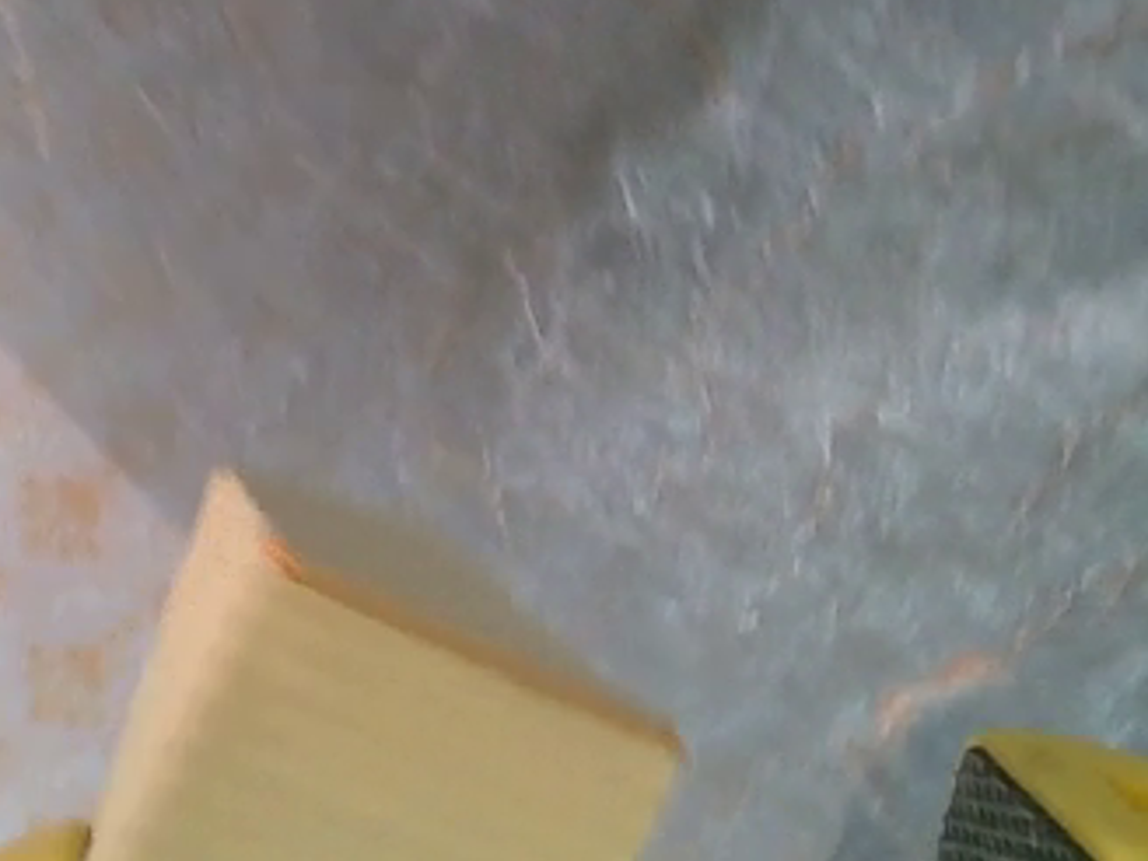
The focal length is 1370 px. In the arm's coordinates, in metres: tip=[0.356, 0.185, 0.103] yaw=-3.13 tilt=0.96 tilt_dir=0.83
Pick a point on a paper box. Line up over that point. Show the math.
Paper box: pixel (330, 848)
Going straight down, the gripper lands at: (1078, 66)
Offset right in the picture ≈ -0.003 m
Offset up in the picture ≈ -0.023 m
Picture right, in the arm's axes = (cos(yaw), sin(yaw)) = (cos(-3.13), sin(-3.13)) = (-1.000, -0.012)
Picture up, in the arm's axes = (-sin(yaw), cos(yaw)) = (0.012, -1.000)
Move = offset right × picture right + offset up × picture up = -0.003 × (-1.000, -0.012) + (-0.023) × (0.012, -1.000) = (0.003, 0.023) m
Goal = tip + move = (0.356, 0.185) + (0.003, 0.023) = (0.359, 0.208) m
Length of the move = √(0.003² + 0.023²) = 0.023 m
Lined up before moving (within 0.02 m)? 0.023 ≥ 0.02, so no
